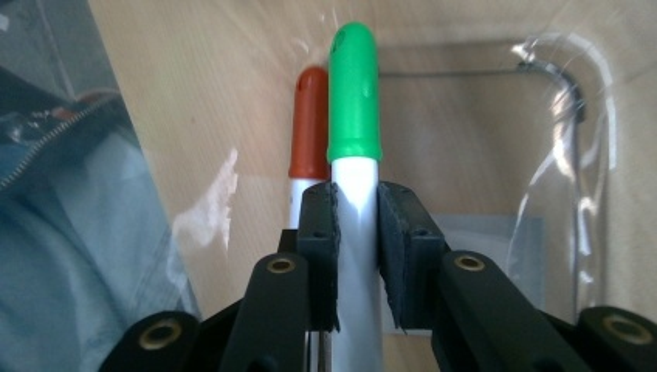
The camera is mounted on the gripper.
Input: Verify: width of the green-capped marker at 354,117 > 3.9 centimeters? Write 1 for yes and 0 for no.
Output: 0
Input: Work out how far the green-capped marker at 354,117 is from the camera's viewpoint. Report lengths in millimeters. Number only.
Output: 107
